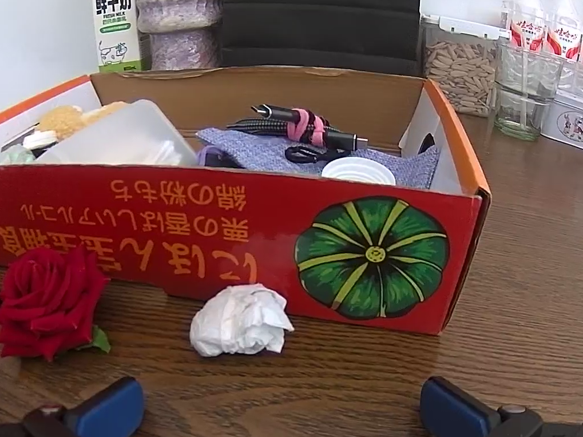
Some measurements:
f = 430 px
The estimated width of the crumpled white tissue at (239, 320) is 3 centimeters.
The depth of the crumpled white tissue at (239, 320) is 16 centimeters.
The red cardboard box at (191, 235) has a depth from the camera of 17 centimeters.
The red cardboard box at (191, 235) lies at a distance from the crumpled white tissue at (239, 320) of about 4 centimeters.
